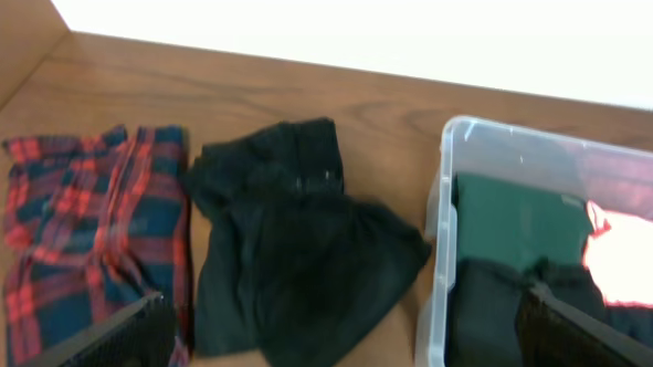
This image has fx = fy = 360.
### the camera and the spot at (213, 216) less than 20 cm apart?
No.

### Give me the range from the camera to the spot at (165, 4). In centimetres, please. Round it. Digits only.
57

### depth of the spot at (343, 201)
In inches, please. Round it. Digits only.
16

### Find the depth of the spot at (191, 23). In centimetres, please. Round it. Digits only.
59

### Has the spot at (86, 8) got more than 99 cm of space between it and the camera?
No.

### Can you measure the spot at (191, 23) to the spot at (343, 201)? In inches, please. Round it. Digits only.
16

